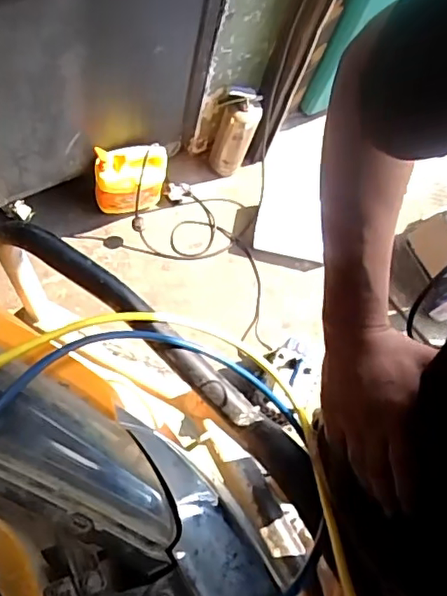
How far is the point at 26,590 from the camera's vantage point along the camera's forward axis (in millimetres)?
457

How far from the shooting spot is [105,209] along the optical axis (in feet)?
5.127

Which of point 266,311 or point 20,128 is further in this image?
point 266,311

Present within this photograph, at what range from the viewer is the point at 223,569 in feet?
1.736

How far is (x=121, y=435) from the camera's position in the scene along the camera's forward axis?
598mm

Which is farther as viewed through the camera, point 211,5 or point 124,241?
point 124,241

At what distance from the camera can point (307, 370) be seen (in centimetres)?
141.3

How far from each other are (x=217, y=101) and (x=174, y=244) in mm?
416

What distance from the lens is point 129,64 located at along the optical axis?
1201mm

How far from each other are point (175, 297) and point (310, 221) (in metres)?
0.452

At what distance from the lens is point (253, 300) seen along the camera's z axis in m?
1.628

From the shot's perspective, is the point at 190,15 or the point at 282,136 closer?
the point at 190,15

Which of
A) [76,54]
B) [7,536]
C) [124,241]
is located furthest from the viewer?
[124,241]

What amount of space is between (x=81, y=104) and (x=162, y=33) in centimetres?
23.1

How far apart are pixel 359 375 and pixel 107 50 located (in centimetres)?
92.5

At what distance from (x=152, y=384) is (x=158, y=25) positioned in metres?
0.740

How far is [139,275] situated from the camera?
1586 millimetres

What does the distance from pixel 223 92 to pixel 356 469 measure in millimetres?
1104

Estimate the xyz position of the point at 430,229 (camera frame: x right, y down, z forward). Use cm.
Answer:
(48.7, -16.6, 142.9)

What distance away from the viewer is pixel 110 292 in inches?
32.58

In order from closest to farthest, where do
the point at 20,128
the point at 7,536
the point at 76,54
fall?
the point at 7,536 < the point at 76,54 < the point at 20,128

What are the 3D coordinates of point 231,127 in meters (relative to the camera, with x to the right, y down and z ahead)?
(0.015, -0.448, 1.476)

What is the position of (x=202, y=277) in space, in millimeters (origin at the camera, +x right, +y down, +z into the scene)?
(-66, -60, 1617)
